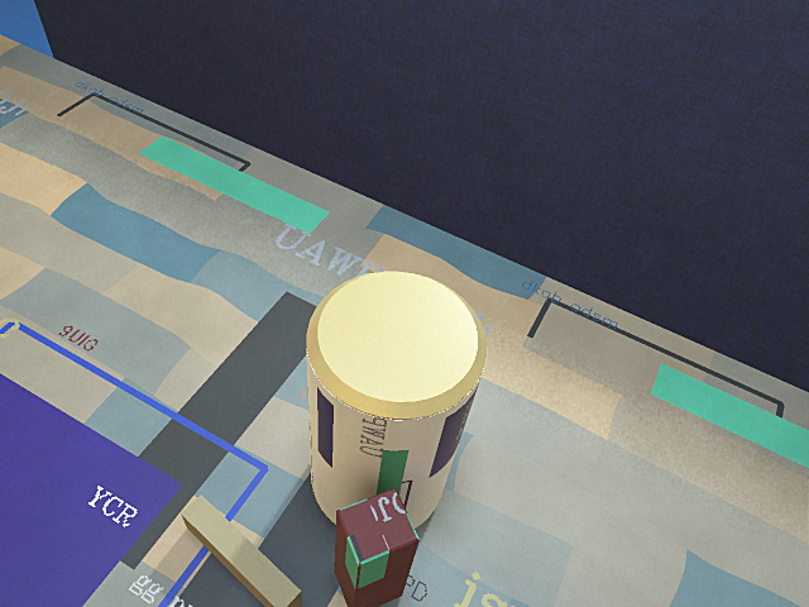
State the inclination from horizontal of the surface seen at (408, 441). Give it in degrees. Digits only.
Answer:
90
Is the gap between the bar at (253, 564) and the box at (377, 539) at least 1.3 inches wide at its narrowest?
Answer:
No
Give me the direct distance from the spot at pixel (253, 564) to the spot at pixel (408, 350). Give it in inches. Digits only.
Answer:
4.9
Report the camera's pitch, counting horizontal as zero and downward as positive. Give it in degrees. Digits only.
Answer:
50
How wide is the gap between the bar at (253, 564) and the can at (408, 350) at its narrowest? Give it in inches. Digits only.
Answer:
1.3
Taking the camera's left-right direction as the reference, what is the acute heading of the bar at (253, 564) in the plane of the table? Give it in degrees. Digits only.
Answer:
39
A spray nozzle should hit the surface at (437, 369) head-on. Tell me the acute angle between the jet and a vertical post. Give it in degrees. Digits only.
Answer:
0
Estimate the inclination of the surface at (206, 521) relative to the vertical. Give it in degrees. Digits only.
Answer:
90
